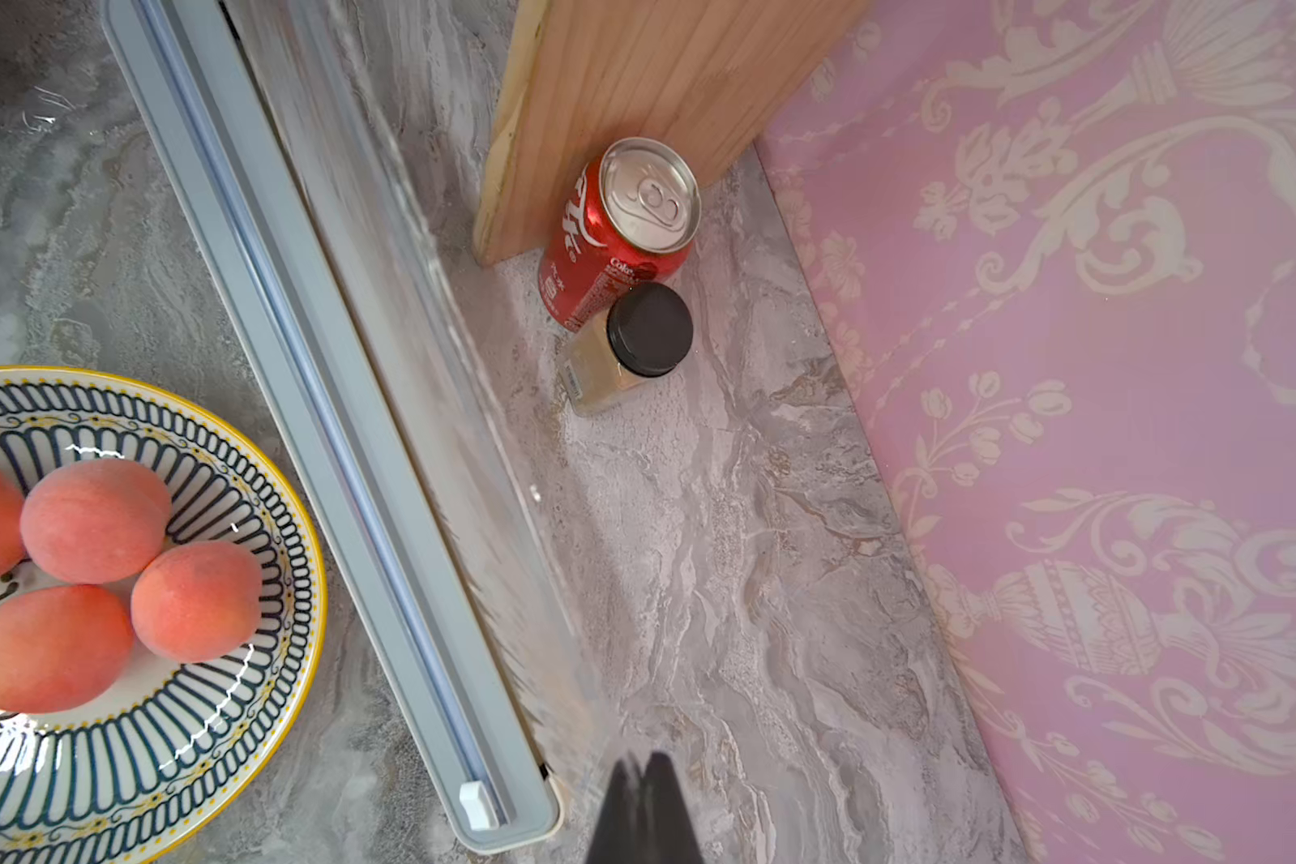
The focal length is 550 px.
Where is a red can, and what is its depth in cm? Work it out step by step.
Pixel: (631, 211)
Endpoints: (564, 213), (679, 265)
Span in the image = sqrt((679 - 564)^2 + (265 - 213)^2) = 126 px
Real span ≈ 6.3 cm
Depth = focal length * real span / span in the image = 550 * 6.3 / 126 = 27.5 cm
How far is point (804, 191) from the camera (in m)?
0.44
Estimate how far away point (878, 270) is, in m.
0.41
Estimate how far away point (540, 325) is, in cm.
35.8
